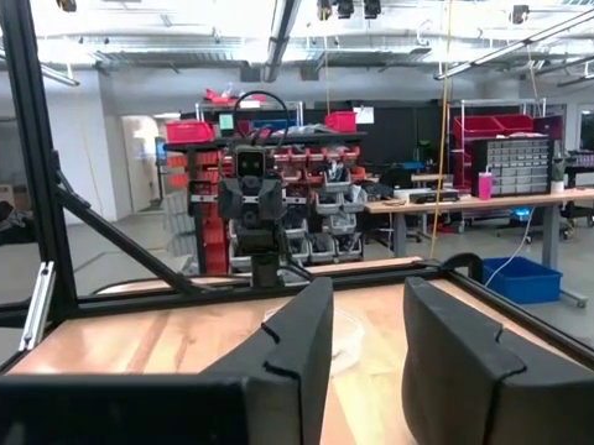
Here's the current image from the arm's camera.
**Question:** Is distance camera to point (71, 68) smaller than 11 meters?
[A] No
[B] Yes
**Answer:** B

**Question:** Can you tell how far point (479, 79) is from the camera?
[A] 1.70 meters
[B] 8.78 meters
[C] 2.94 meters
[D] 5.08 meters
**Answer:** D

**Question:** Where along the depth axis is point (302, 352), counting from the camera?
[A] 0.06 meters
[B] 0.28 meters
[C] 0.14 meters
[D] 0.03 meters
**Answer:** A

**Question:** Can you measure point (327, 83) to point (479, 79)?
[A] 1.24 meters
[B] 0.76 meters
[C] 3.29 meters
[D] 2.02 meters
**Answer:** D

